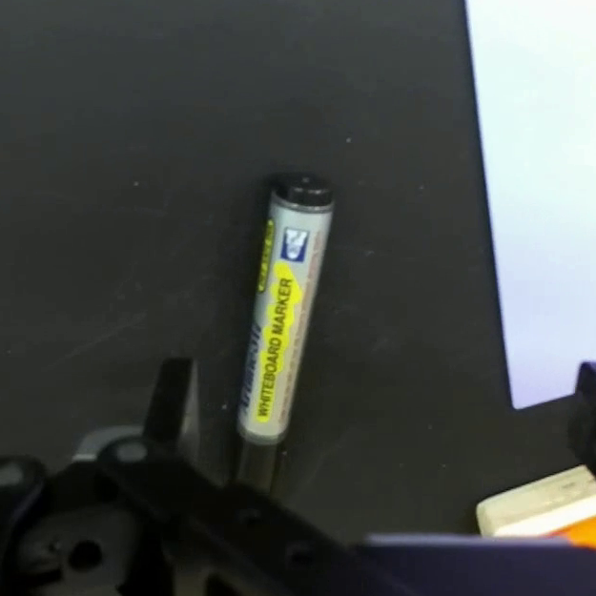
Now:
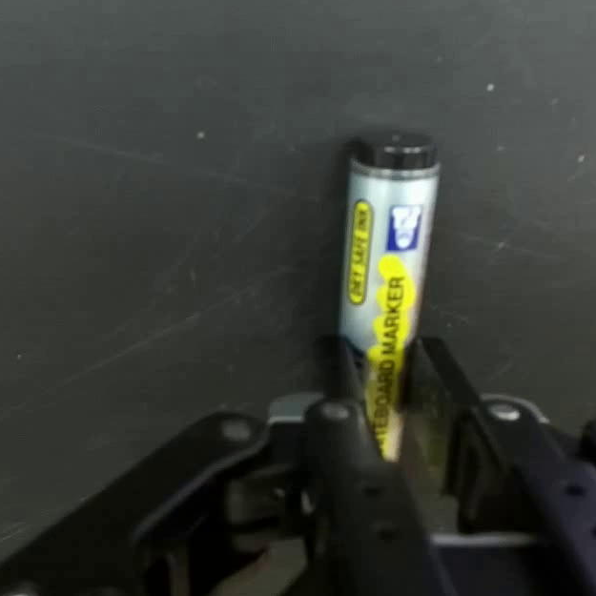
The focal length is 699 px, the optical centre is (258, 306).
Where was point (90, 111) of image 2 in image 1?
[54, 170]
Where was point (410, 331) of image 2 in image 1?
[299, 318]
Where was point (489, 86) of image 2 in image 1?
[349, 139]
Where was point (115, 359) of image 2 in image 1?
[84, 349]
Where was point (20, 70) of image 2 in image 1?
[0, 143]
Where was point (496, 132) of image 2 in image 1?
[358, 171]
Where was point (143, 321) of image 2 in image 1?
[104, 320]
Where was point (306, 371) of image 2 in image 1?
[231, 351]
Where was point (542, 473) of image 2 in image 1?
on the gripper
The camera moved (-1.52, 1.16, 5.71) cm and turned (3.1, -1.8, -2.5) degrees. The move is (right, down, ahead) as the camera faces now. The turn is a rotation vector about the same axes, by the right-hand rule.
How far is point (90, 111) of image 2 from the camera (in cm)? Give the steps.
Same point in image 1: (54, 170)
Lens distortion: small
With the camera's turn undone = (54, 170) rotated by (-3.1, 1.8, 2.5) degrees = (85, 202)
Shift in y = 202 - 111 = 91 px
Pixels from centre = 202 - 306 = -104 px
Depth = (focal length · move down - pixels from centre · move ahead) / shift = (699 · 1.16 - (-104) · 5.71) / 91 = (810.84 - (-593.84)) / 91 = 1404.68 / 91 = 15.4 cm
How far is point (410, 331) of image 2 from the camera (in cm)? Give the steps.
Same point in image 1: (299, 318)
Lens distortion: small
With the camera's turn undone = (299, 318) rotated by (-3.1, 1.8, 2.5) degrees = (320, 358)
Shift in x = 320 - 410 = -90 px
Pixels from centre = 320 - 258 = 62 px
Depth = (focal length · move right - pixels from centre · move ahead) / shift = (699 · (-1.52) - 62 · 5.71) / (-90) = (-1062.48 - 354.02) / (-90) = -1416.5 / (-90) = 15.7 cm
